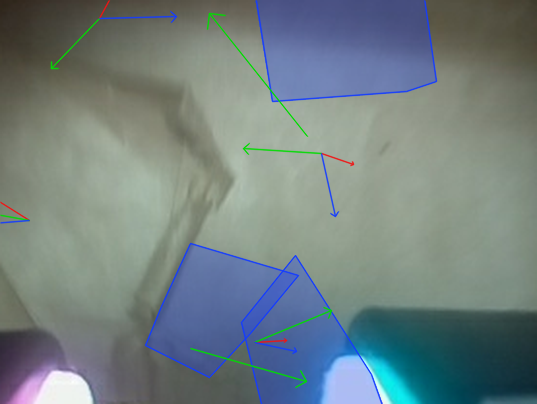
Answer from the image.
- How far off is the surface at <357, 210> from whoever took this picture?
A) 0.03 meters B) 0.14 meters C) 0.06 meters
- B)
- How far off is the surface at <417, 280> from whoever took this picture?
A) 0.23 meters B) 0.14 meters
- B)
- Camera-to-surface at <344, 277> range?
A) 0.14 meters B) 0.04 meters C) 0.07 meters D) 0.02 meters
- A)
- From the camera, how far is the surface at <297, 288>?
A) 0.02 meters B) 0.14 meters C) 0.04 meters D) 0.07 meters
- B)
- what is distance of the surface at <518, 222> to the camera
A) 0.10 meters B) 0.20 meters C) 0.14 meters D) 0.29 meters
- C)
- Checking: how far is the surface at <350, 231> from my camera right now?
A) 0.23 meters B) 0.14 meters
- B)
